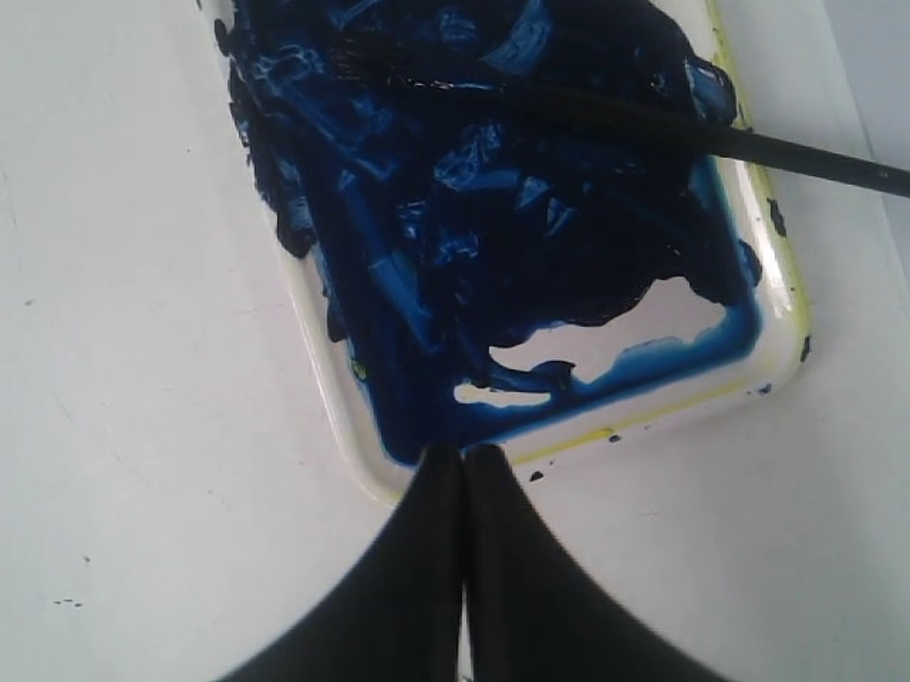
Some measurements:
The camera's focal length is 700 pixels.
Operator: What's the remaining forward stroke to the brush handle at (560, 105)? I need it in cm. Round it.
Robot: 19
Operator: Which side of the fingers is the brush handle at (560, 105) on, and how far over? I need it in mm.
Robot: right 41
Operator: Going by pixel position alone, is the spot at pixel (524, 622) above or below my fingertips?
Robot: below
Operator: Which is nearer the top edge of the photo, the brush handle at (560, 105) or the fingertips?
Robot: the brush handle at (560, 105)
